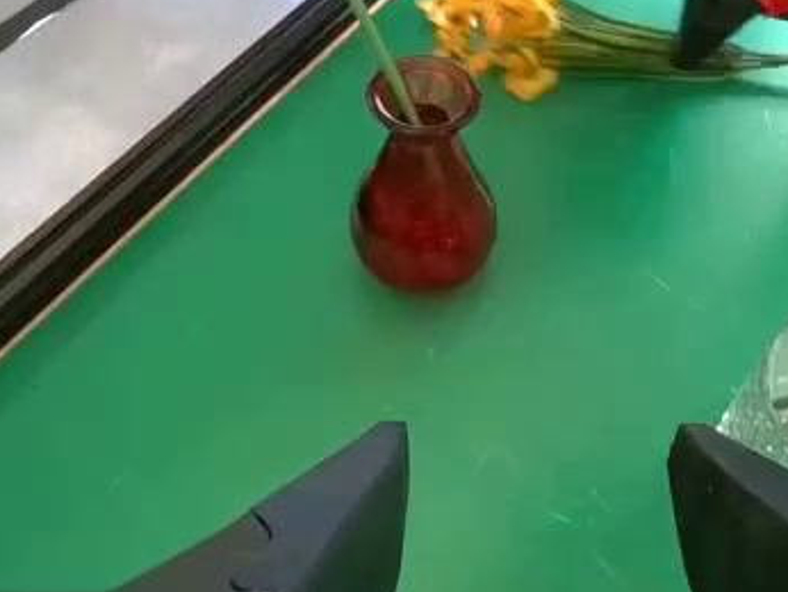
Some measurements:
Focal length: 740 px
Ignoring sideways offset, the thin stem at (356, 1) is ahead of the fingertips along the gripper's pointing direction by 21.7 cm.
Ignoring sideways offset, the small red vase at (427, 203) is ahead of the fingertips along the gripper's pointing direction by 21.9 cm.
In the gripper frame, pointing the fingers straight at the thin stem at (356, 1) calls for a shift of 5.8 cm to the left and 7.8 cm up.
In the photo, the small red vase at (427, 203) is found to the left of the gripper.
